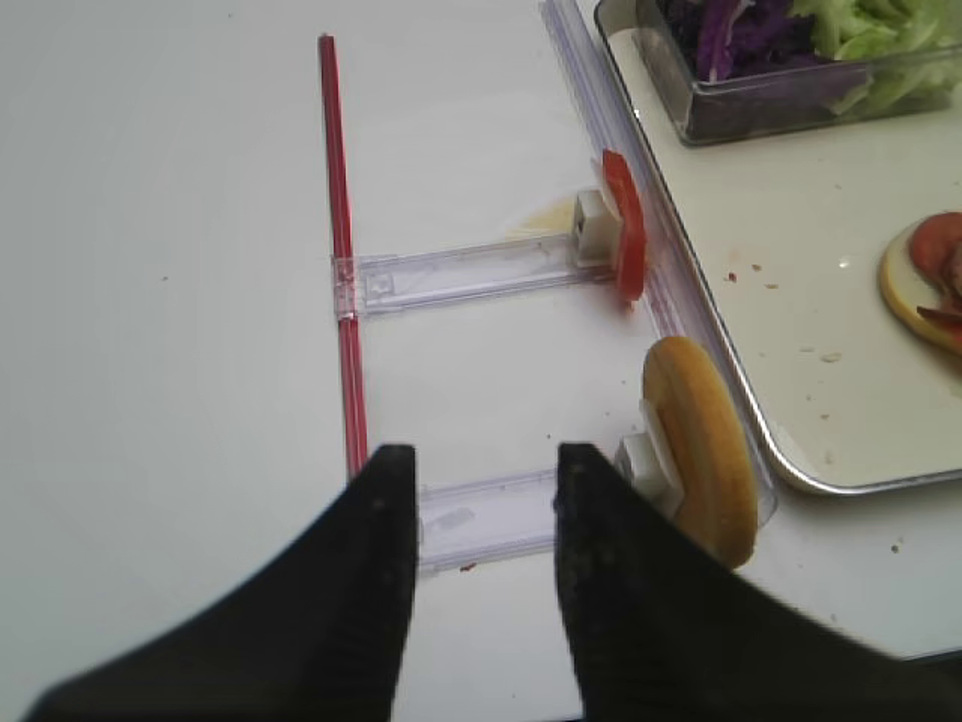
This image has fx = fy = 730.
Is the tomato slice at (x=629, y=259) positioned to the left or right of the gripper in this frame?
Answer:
Looks like right.
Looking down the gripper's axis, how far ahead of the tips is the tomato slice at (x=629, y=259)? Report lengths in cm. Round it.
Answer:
24 centimeters.
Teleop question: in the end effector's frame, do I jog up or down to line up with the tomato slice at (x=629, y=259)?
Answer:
Go down.
